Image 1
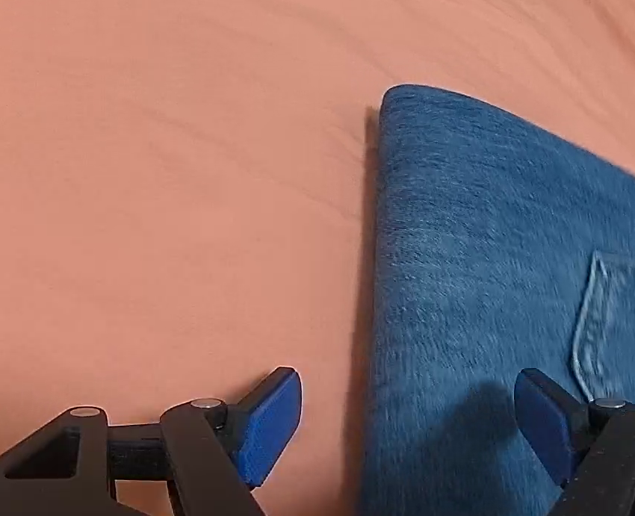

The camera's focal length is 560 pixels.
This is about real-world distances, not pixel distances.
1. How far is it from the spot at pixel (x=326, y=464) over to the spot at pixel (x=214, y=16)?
0.185 meters
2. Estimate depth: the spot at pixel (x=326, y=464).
0.144 meters
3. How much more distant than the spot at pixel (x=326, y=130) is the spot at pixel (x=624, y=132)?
0.147 meters
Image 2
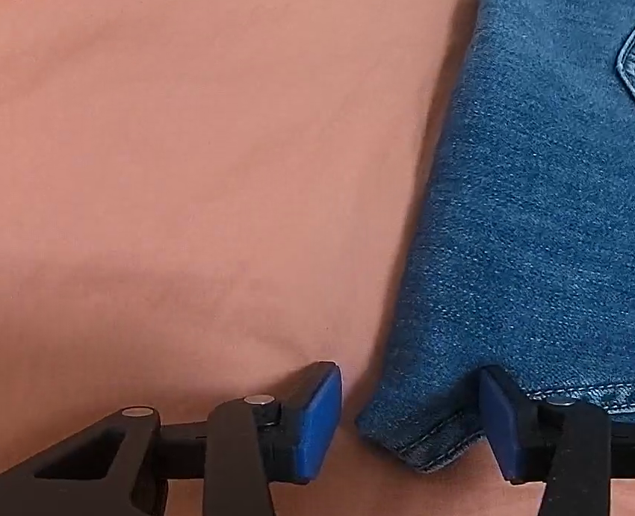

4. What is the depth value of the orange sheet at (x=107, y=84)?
0.145 meters
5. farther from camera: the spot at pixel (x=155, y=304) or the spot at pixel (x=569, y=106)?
the spot at pixel (x=569, y=106)
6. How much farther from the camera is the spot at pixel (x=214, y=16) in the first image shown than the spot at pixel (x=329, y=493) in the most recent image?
0.099 meters
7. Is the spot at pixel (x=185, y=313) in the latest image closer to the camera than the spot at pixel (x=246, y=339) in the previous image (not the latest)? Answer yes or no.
yes
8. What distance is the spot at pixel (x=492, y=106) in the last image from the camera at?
0.167 meters
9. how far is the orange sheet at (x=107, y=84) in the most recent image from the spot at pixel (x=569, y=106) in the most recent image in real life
0.146 meters
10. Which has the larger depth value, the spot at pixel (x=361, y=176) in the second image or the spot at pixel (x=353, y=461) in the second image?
the spot at pixel (x=361, y=176) in the second image
